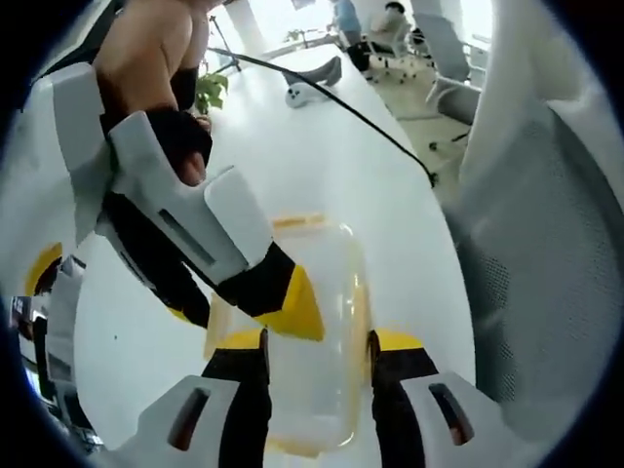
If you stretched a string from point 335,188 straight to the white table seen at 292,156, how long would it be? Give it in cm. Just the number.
11.4
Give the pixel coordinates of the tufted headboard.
not in this picture
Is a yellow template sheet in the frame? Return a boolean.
false
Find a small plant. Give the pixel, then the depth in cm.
210,90, 44.1 cm
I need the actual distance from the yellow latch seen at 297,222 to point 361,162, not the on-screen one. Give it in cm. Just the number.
13.0
